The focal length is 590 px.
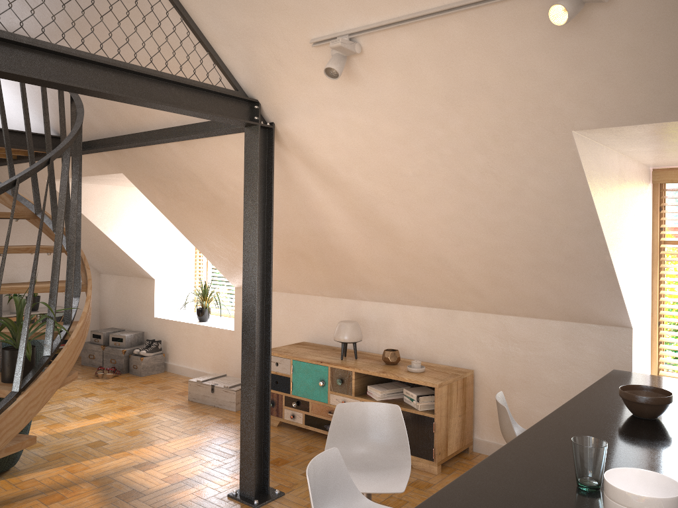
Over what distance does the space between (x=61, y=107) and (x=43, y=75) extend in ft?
4.77

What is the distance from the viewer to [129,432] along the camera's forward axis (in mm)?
4867

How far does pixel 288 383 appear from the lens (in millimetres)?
4988

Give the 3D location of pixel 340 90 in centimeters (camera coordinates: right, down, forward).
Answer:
(1, -77, 327)

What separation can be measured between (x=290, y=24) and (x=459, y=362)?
2.92 metres

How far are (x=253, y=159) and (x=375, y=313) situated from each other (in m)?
2.08

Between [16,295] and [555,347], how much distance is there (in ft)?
19.5

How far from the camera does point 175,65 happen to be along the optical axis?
370cm

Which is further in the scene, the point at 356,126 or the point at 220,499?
the point at 220,499

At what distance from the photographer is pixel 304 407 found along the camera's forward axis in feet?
16.0

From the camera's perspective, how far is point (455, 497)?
1.72 metres

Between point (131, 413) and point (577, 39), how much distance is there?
189 inches

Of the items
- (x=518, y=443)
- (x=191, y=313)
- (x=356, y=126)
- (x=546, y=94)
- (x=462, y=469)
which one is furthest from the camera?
(x=191, y=313)

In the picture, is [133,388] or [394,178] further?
[133,388]

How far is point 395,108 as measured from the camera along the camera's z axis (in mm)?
3202

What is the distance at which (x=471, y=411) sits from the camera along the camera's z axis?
14.8 ft

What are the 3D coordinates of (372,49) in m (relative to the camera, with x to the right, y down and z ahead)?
(0.17, -0.90, 2.95)

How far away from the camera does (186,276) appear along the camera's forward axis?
7.56m

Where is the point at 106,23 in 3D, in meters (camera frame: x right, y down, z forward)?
(-1.45, -1.29, 3.67)

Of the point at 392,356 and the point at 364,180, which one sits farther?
the point at 392,356

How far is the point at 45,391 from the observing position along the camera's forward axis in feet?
9.65

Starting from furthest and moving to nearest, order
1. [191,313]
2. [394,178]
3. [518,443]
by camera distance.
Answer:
[191,313], [394,178], [518,443]

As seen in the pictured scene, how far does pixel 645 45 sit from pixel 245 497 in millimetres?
3306
